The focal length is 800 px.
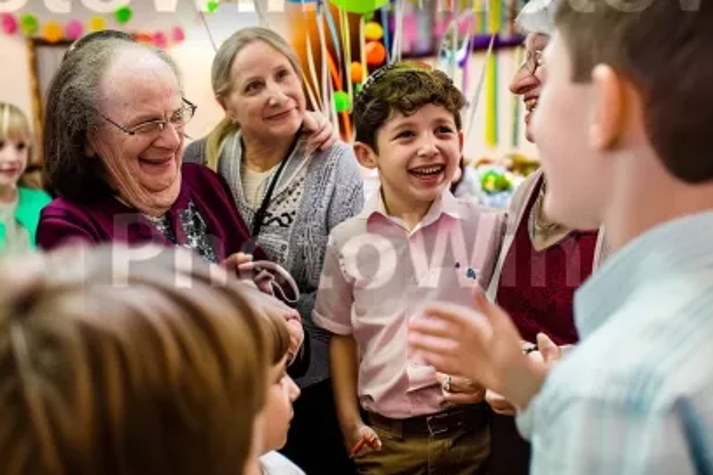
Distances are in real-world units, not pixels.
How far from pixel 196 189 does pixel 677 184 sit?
108cm

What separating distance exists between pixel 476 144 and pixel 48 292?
536 cm

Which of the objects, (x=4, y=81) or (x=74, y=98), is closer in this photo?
(x=74, y=98)

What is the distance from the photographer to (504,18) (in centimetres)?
504

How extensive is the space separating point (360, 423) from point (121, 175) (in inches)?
28.3

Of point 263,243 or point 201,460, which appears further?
point 263,243

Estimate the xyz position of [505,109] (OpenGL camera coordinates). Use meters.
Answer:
(1.01, 0.87, -5.48)

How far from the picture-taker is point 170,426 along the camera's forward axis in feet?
1.88

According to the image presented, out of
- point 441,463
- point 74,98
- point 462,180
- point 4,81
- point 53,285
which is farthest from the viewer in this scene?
point 4,81

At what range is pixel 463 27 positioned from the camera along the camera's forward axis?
4951 mm

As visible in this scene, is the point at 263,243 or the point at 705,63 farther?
the point at 263,243

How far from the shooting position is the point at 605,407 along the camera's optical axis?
0.63 meters

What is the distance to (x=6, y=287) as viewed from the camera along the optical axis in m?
0.58

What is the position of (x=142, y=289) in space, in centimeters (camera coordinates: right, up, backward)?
(-16, -4, -60)

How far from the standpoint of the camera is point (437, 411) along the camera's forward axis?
64.9 inches

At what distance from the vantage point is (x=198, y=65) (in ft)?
17.5

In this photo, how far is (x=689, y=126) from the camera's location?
68 centimetres

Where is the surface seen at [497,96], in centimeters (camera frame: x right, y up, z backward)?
(96, 96, -549)

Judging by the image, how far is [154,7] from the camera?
5339mm

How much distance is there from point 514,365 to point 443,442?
0.82m

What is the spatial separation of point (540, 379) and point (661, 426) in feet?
0.91

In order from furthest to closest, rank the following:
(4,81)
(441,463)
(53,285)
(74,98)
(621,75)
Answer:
(4,81) > (441,463) > (74,98) > (621,75) > (53,285)

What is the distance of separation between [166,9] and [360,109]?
404 centimetres
